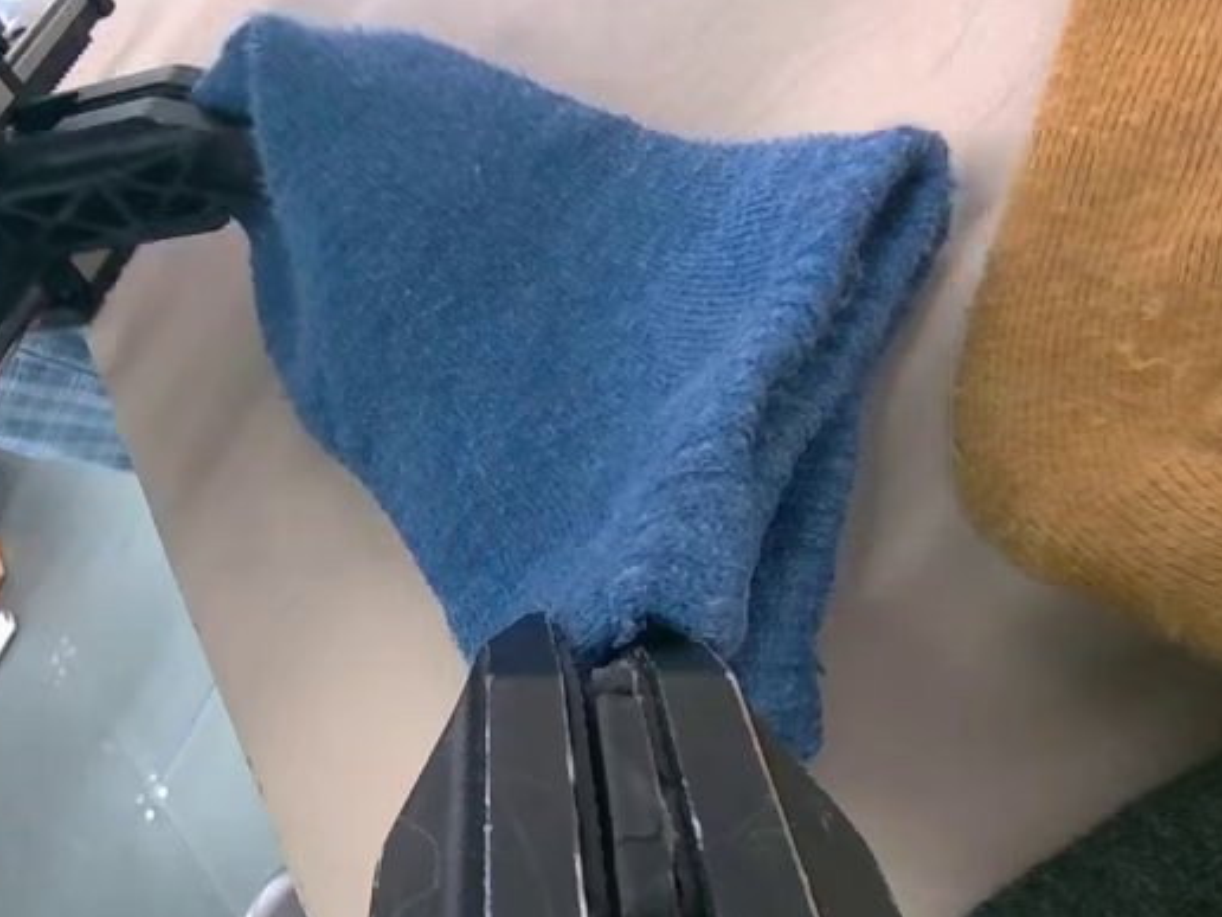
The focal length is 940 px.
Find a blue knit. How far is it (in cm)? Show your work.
Pixel: (581, 335)
Opposite edges: (454, 636), (585, 107)
Size in pixels = sqrt((585 - 454)^2 + (636 - 107)^2) = 545 px
Real size: about 9.0 cm
Distance = focal length * real size / size in pixels = 940 * 9.0 / 545 = 15.5 cm
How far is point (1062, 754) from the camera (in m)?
0.103
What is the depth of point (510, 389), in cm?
15.0
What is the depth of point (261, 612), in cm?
20.8
